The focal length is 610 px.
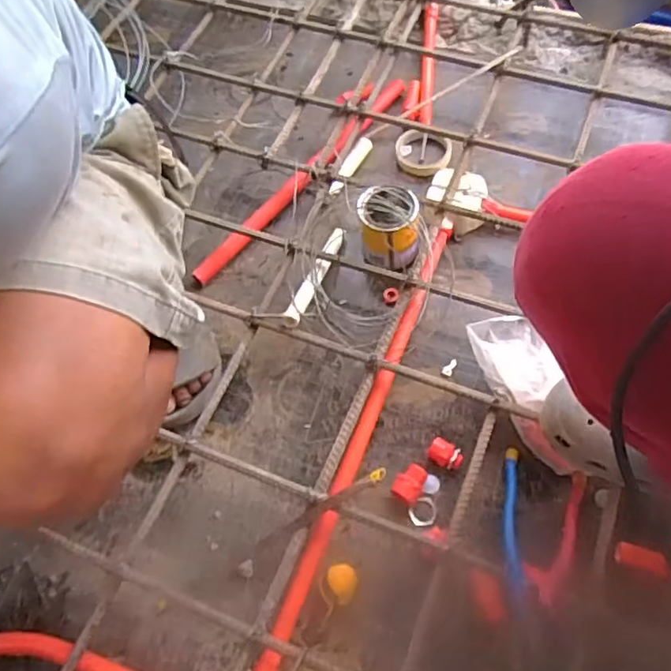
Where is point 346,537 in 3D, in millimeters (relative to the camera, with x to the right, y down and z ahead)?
(15, 237, 737)

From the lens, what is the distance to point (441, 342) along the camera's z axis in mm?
843

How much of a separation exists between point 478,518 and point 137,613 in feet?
1.342

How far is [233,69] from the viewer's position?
3.843ft

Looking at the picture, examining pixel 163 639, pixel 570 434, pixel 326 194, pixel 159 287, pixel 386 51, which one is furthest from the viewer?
pixel 386 51

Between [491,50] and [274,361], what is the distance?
70.5 cm

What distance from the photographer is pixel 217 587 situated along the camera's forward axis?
733 millimetres

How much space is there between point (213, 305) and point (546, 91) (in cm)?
65.2

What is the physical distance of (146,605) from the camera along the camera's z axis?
2.427ft

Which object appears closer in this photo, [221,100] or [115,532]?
[115,532]

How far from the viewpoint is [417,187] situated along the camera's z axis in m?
0.984

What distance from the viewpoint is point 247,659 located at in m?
0.654

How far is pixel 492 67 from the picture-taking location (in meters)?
0.965

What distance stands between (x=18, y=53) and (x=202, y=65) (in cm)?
86.5

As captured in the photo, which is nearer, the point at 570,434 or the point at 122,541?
the point at 570,434

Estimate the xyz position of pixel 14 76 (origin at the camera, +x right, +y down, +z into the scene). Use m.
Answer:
(-0.158, -0.129, 0.308)

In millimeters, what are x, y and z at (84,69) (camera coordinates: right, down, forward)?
(-216, -230, 533)

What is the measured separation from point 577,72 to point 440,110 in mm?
257

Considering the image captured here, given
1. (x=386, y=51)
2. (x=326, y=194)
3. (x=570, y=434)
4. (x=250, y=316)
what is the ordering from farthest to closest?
(x=386, y=51) → (x=326, y=194) → (x=250, y=316) → (x=570, y=434)

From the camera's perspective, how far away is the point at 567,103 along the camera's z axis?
0.992 metres

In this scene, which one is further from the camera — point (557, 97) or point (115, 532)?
point (557, 97)

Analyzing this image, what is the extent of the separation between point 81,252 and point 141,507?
0.448 m

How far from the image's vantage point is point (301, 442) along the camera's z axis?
809 mm
